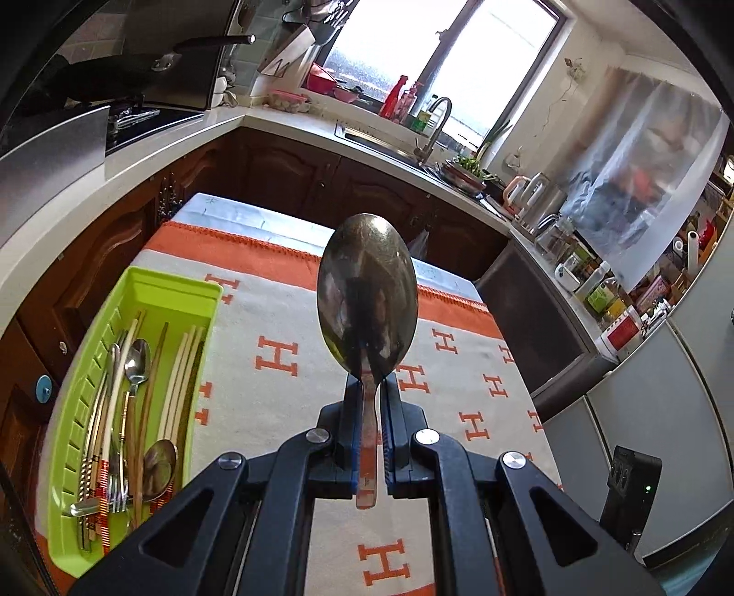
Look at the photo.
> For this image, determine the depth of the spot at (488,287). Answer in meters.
Looks like 1.095 meters.
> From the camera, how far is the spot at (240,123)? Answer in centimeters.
Roughly 65.3 centimeters from the viewpoint.
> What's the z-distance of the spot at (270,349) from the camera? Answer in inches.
It's roughly 11.6 inches from the lens.
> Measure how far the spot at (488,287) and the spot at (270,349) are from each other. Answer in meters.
The distance is about 1.020 meters.
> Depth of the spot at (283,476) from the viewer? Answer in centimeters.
Somewhere near 6.1 centimeters.
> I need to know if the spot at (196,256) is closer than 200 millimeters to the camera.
no
